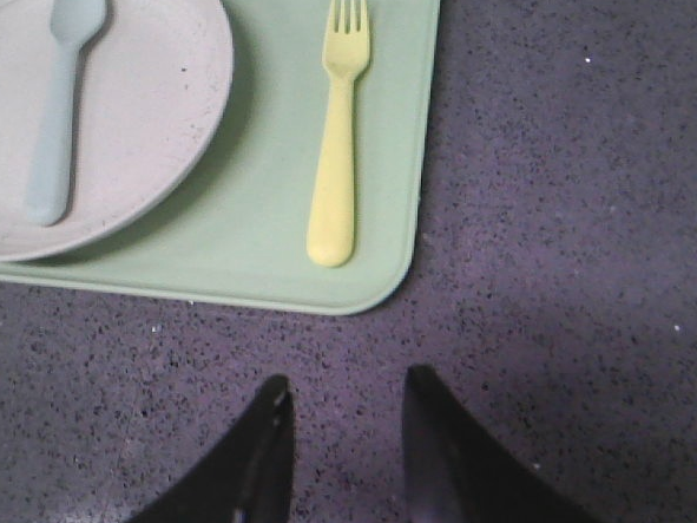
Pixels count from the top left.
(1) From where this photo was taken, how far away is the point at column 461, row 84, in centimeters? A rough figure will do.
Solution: About 31 cm
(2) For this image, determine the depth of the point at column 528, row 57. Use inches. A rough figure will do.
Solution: About 12 in
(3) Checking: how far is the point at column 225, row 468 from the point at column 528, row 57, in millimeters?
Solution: About 290 mm
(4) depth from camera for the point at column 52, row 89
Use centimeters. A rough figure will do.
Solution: About 31 cm
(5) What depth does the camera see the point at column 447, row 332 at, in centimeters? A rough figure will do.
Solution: About 26 cm
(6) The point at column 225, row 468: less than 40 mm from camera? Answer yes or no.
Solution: No
